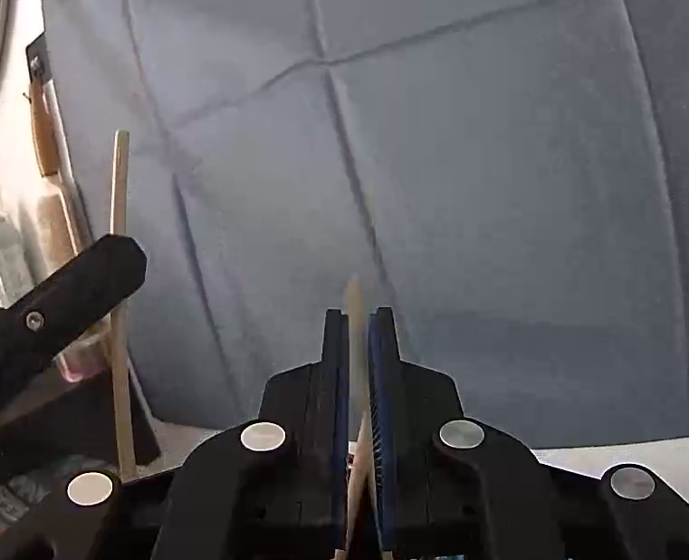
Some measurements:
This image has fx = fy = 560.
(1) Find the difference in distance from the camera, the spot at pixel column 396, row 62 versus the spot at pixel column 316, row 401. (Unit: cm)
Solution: The spot at pixel column 396, row 62 sits 25.0 centimeters further back.
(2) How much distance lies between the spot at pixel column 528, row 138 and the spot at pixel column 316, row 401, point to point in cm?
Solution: Around 27.2 centimeters, point to point.
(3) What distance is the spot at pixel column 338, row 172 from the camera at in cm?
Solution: Somewhere near 39.3 centimeters.
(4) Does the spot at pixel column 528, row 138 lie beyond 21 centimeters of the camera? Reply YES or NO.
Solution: YES
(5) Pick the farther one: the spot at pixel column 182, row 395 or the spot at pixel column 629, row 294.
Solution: the spot at pixel column 182, row 395
